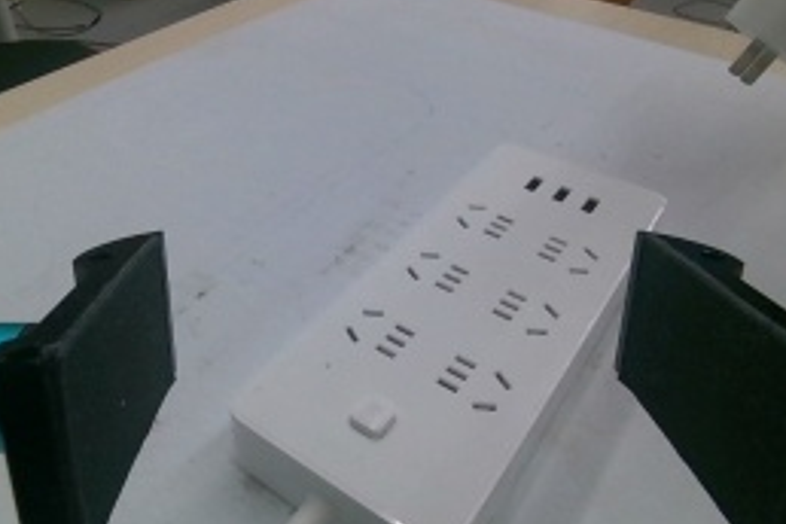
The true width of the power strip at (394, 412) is 0.087 m.
